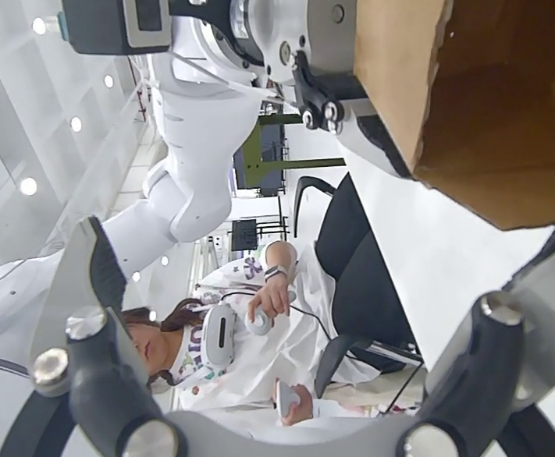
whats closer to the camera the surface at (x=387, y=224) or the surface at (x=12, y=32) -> In this photo, of the surface at (x=387, y=224) and the surface at (x=12, y=32), the one closer to the camera is the surface at (x=387, y=224).
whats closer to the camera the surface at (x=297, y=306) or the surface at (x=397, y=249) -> In this photo, of the surface at (x=297, y=306) and the surface at (x=397, y=249), the one closer to the camera is the surface at (x=397, y=249).
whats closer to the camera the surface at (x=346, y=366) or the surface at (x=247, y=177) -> In this photo, of the surface at (x=346, y=366) and the surface at (x=247, y=177), the one closer to the camera is the surface at (x=346, y=366).
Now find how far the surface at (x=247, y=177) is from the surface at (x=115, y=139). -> The real-world distance between the surface at (x=115, y=139) and the surface at (x=247, y=177) is approximately 615.3 centimetres.
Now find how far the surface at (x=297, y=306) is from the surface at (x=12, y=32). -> Going straight from the surface at (x=12, y=32) to the surface at (x=297, y=306) covers 562.7 centimetres.
